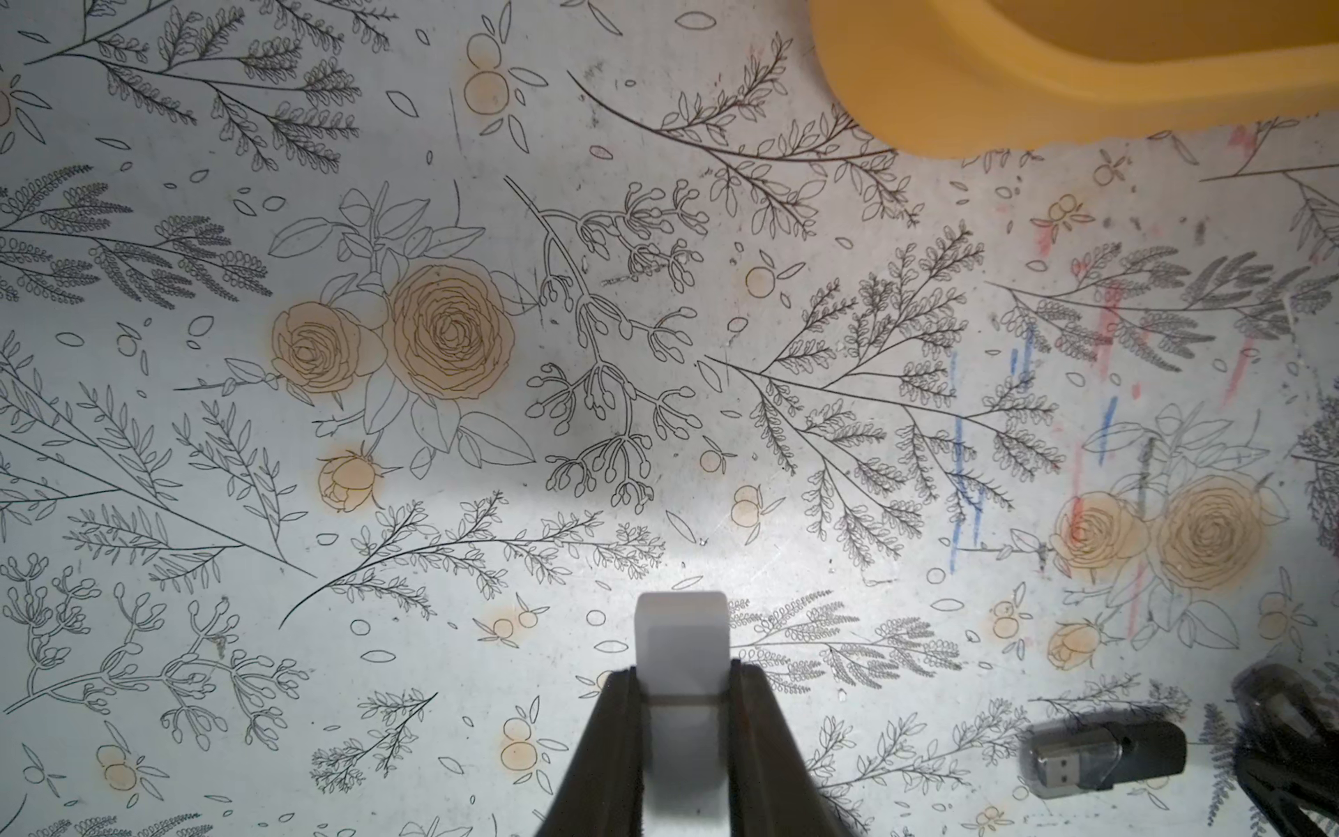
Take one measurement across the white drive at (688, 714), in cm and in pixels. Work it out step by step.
Real size ~ 1.4 cm
Edges: (646, 714), (724, 714)
Size in pixels = 724 - 646 = 78 px
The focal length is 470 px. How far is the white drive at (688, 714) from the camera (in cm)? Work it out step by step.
Depth = focal length * real size / size in pixels = 470 * 1.4 / 78 = 8.4 cm
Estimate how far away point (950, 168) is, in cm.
14.1
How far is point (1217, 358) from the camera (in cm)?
15.1
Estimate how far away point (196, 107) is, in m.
0.132
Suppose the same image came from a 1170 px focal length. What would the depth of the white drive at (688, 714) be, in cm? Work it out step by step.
Depth = focal length * real size / size in pixels = 1170 * 1.4 / 78 = 21.0 cm
